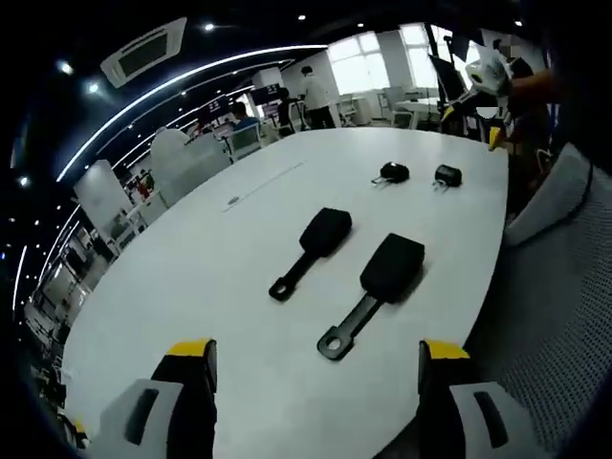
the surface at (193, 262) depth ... 31.9 cm
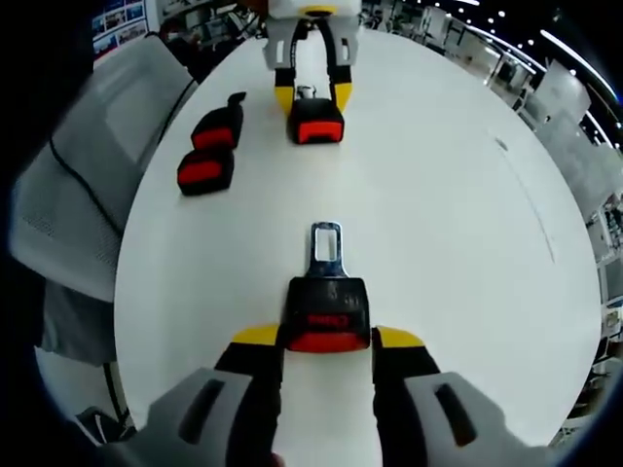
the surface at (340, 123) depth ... 17.8 cm
